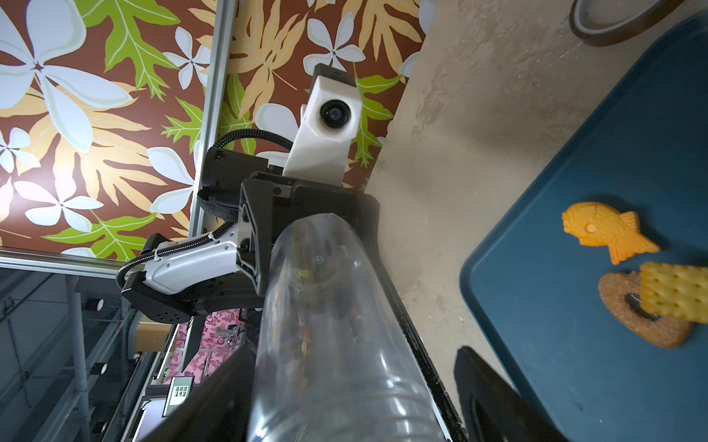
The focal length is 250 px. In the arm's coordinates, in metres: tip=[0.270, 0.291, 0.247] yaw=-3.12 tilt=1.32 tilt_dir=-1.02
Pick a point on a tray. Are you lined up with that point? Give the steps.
Tray: pixel (613, 387)
Going straight down, the gripper lands at: (353, 361)
Offset right in the image ≈ -0.016 m (as if seen from straight overhead; perspective puts the point's pixel right of the landing spot)
Offset up in the image ≈ -0.011 m
Image right, in the arm's axes = (cos(yaw), sin(yaw)) = (cos(-3.12), sin(-3.12)) = (-1.000, -0.022)
Image up, in the arm's axes = (-sin(yaw), cos(yaw)) = (0.022, -1.000)
Move = offset right × image right + offset up × image up = -0.016 × (-1.000, -0.022) + (-0.011) × (0.022, -1.000) = (0.016, 0.011) m
Target = tip + move = (0.270, 0.291) + (0.016, 0.011) = (0.286, 0.302) m
Distance to move = √(0.016² + 0.011²) = 0.019 m
Lined up (within 0.02 m)? 0.019 < 0.02, so yes
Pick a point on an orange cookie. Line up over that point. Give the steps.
Orange cookie: pixel (620, 293)
Going straight down, the gripper lands at: (353, 361)
Offset right in the image ≈ 0.017 m
Offset up in the image ≈ 0.049 m
Image right, in the arm's axes = (cos(yaw), sin(yaw)) = (cos(-3.12), sin(-3.12)) = (-1.000, -0.022)
Image up, in the arm's axes = (-sin(yaw), cos(yaw)) = (0.022, -1.000)
Move = offset right × image right + offset up × image up = 0.017 × (-1.000, -0.022) + 0.049 × (0.022, -1.000) = (-0.016, -0.049) m
Target = tip + move = (0.270, 0.291) + (-0.016, -0.049) = (0.254, 0.242) m
Distance to move = √((-0.016)² + (-0.049)²) = 0.052 m
Lined up before moving (within 0.02 m)? 0.052 ≥ 0.02, so no
